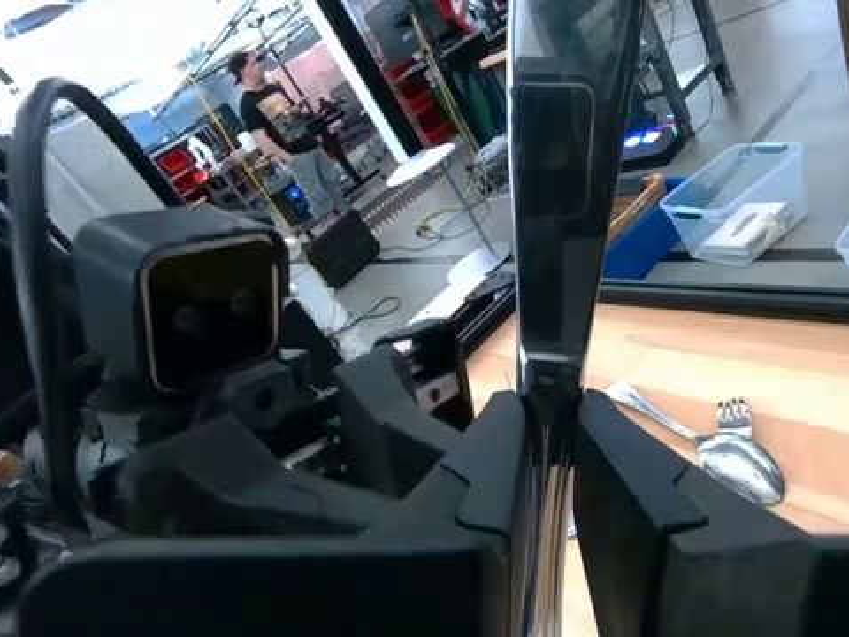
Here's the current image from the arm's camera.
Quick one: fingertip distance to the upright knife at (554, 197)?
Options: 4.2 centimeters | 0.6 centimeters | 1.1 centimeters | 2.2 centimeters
4.2 centimeters

